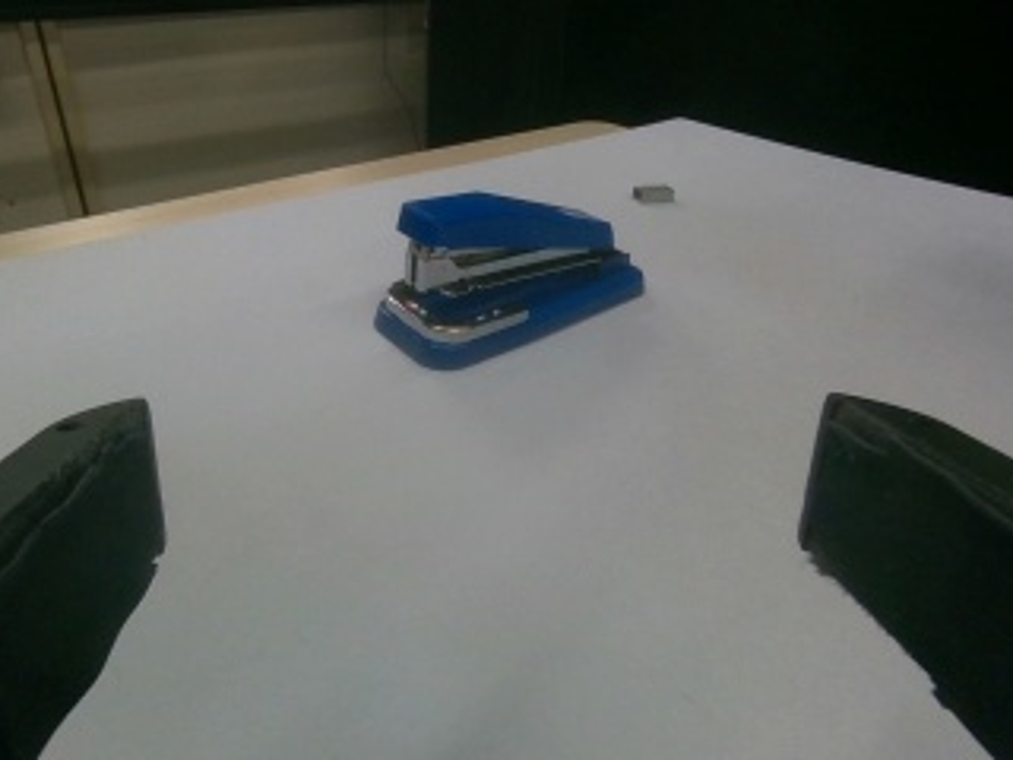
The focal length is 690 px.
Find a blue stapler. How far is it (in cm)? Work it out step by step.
Location: (517, 261)
Opposite edges: (509, 197), (509, 349)
Size in pixels = 349 - 197 = 152 px
Real size ~ 6.5 cm
Distance from the camera = focal length * real size / size in pixels = 690 * 6.5 / 152 = 29.5 cm
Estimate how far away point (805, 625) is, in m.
0.19
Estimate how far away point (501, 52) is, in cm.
131.6
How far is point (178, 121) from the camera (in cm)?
144.5
